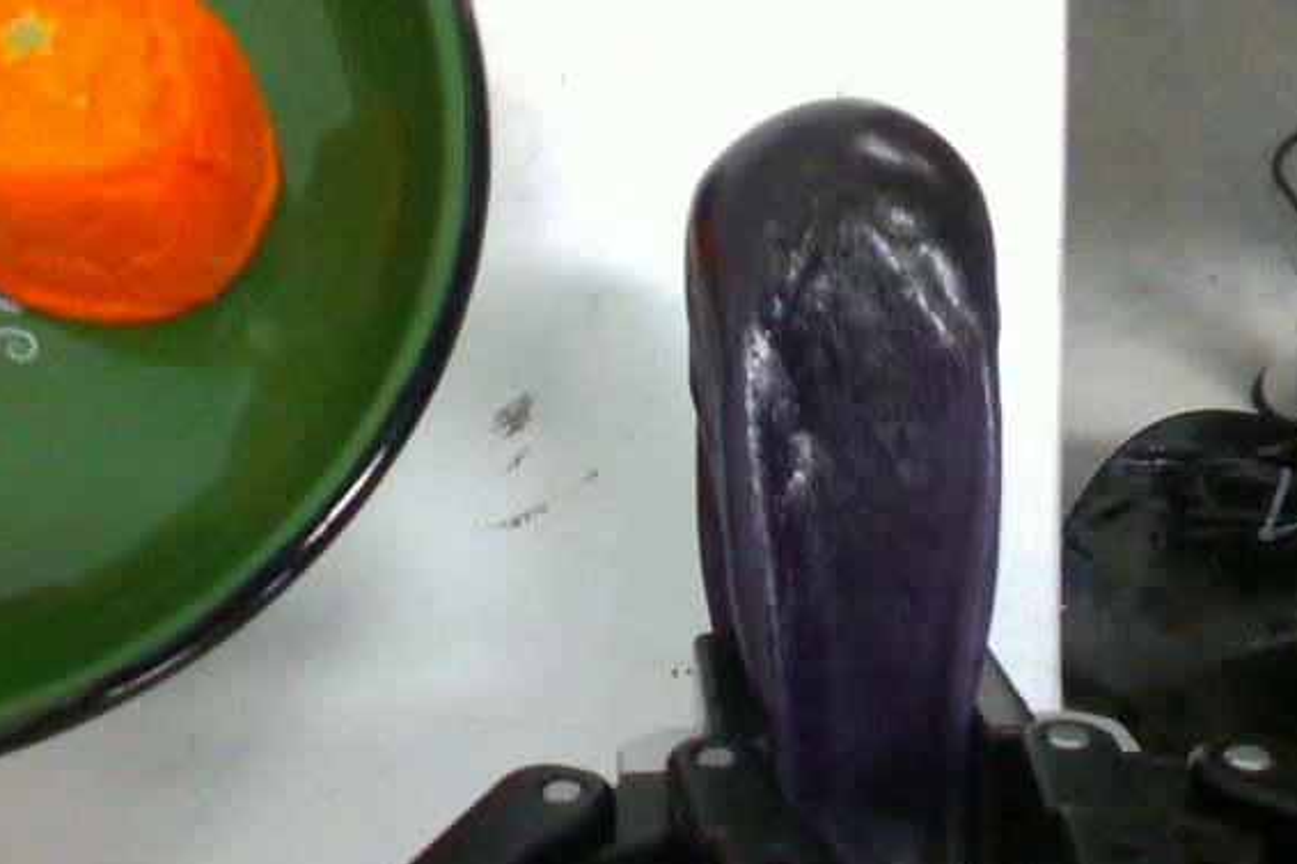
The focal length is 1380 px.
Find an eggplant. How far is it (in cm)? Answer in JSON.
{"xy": [860, 503], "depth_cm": 16.2}
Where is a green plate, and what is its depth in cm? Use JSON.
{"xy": [225, 619], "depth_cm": 22.8}
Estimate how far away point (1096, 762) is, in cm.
14.7
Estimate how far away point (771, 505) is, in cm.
16.2
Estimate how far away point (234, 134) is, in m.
0.244
